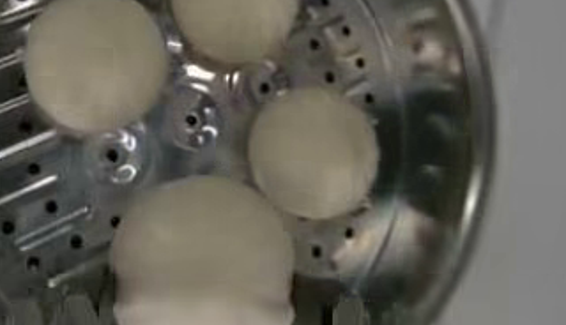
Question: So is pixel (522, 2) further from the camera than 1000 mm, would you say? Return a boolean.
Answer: false

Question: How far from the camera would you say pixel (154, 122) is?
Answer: Its depth is about 324 mm.

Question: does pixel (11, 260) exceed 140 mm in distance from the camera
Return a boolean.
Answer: true

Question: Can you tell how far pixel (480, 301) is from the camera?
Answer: 524 mm.

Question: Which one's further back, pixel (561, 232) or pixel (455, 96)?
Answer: Pixel (561, 232) is more distant.

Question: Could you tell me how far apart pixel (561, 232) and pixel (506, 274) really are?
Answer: About 60 mm.

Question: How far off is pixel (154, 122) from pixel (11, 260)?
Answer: roughly 108 mm

